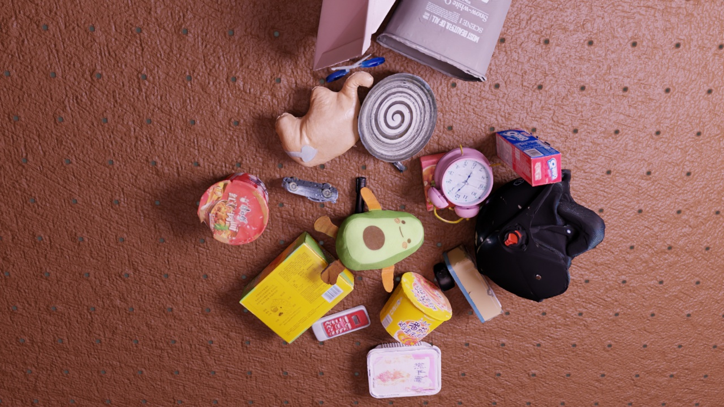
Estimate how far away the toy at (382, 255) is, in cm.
109.5
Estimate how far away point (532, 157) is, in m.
0.969
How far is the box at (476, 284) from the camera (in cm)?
115.5
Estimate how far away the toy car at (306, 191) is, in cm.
109.0
